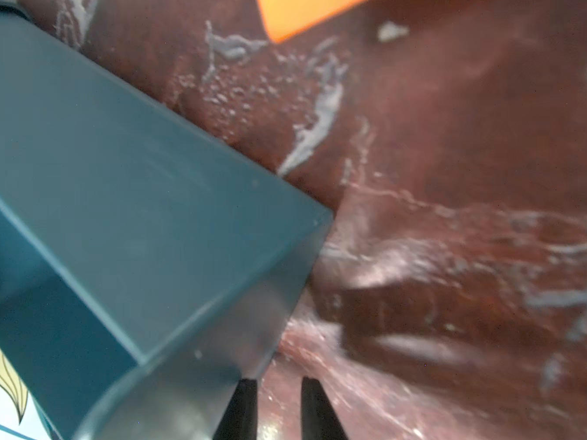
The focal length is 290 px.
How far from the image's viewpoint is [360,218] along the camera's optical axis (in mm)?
82

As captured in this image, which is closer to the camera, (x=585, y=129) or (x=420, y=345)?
(x=585, y=129)

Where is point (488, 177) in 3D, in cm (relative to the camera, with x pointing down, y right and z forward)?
(-0.8, 4.0, 6.3)

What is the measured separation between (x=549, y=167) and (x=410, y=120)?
26mm

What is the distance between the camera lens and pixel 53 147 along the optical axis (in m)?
0.075

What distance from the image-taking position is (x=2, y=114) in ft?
0.257

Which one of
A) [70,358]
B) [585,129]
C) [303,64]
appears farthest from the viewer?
[70,358]

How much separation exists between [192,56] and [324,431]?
10.9 centimetres

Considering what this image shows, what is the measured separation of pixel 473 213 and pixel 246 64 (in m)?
0.069

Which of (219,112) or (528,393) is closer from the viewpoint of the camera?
(528,393)

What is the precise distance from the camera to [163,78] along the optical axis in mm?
107

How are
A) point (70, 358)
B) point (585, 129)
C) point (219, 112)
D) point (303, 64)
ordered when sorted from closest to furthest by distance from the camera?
point (585, 129) < point (303, 64) < point (219, 112) < point (70, 358)

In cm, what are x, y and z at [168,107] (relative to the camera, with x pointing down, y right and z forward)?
(-4.0, -4.8, 11.1)

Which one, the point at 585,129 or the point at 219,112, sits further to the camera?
the point at 219,112

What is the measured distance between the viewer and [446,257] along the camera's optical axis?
0.073 m

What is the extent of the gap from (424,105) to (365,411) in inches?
3.80

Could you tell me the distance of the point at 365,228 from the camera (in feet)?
0.271

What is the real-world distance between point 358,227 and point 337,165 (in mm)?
17

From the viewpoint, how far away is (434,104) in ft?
0.211

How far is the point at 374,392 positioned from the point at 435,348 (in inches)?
1.20

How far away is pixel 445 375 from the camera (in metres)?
0.084

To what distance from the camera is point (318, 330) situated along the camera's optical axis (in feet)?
0.349

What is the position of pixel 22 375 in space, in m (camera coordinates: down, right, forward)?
(0.089, -0.166, 0.169)
